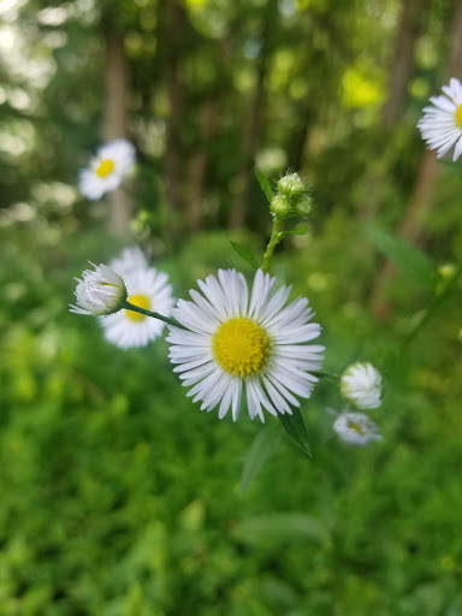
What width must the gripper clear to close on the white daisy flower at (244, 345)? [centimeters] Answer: about 2.0 cm
